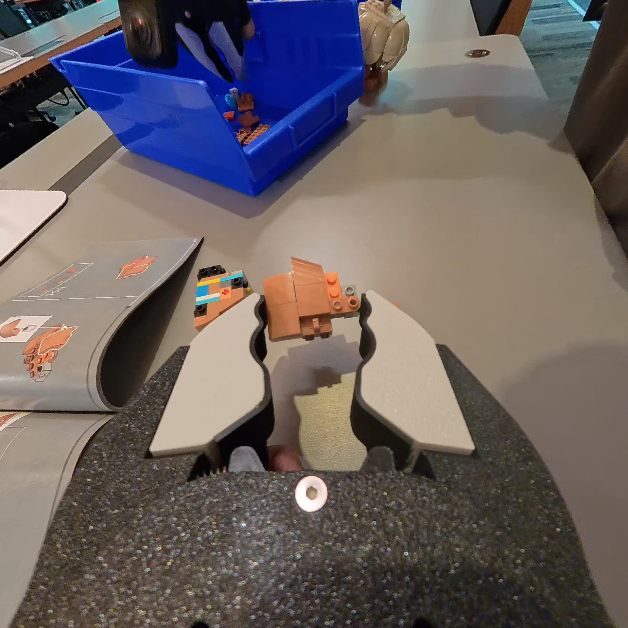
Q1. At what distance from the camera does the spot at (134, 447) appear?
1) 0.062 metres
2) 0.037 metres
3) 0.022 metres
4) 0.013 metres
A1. 1) 0.062 metres

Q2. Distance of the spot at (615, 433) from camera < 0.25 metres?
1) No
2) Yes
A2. 2) Yes

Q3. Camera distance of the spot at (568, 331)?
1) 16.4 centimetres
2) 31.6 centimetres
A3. 1) 16.4 centimetres

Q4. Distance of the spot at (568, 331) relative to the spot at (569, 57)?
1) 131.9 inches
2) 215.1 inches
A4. 1) 131.9 inches

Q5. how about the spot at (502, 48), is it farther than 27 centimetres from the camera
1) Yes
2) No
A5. 1) Yes

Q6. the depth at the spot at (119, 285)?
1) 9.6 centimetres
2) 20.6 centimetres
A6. 2) 20.6 centimetres

